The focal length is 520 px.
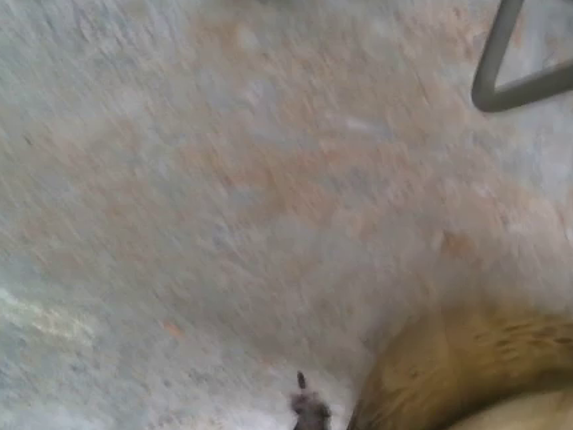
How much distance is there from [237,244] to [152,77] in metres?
0.045

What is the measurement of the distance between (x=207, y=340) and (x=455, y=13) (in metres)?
0.109

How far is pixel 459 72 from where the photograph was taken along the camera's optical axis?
143 mm

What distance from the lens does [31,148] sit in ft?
0.416

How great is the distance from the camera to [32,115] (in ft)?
0.417

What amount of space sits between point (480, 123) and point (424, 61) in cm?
2.3

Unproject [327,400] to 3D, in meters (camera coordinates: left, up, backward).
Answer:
(-0.011, -0.050, -0.137)

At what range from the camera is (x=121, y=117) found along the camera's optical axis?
13.0 cm

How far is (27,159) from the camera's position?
0.127 m

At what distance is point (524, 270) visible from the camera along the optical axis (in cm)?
14.6

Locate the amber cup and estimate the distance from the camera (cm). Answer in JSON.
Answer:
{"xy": [540, 370], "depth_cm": 13.8}

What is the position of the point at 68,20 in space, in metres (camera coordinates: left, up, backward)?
(0.050, 0.044, -0.128)

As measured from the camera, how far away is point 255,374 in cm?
13.5

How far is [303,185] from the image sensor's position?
0.447 ft

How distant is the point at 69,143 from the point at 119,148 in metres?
0.011
